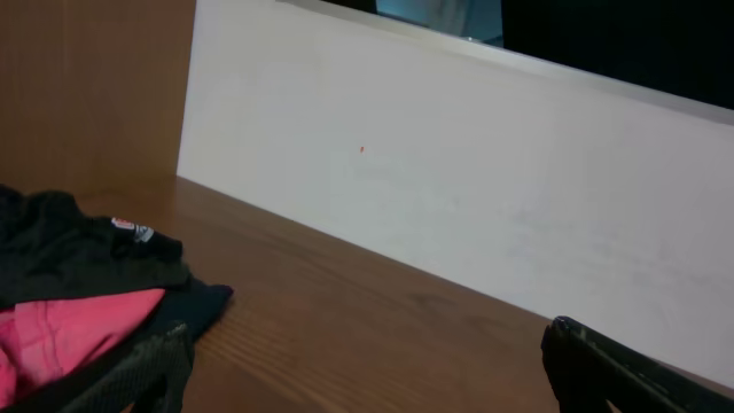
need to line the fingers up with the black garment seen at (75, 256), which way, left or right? Left for the black garment seen at (75, 256).
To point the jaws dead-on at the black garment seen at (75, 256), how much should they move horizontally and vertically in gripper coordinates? Move 0.306 m left and 0.142 m down.
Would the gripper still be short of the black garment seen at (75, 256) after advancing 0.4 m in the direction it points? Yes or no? No.
